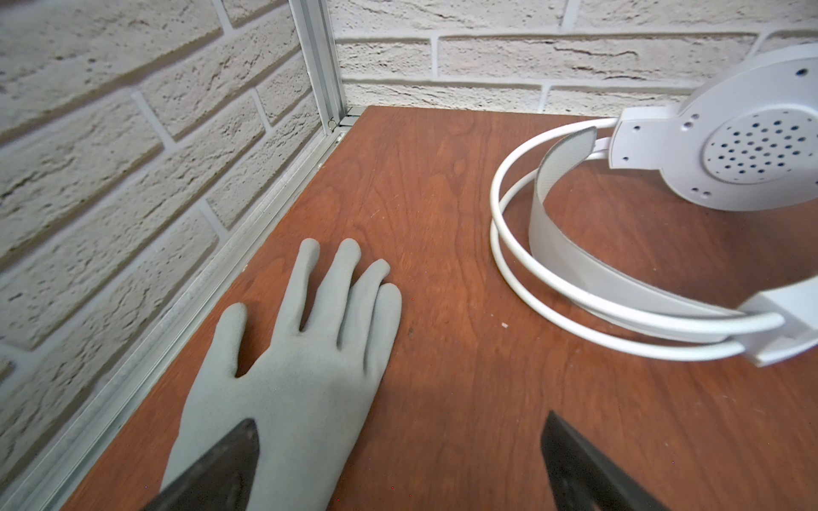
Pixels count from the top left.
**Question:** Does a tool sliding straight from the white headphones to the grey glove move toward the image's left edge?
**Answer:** Yes

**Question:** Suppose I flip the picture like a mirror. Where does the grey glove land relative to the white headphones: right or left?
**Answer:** Right

